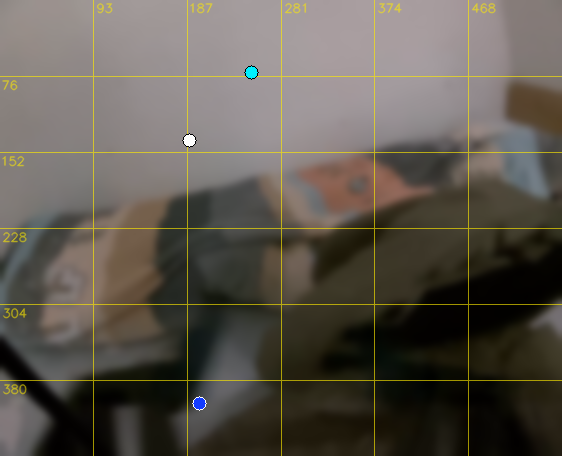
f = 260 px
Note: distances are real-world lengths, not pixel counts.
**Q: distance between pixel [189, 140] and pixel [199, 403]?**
about 26.5 inches

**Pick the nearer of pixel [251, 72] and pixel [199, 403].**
pixel [199, 403]

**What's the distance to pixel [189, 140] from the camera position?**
about 27.5 inches

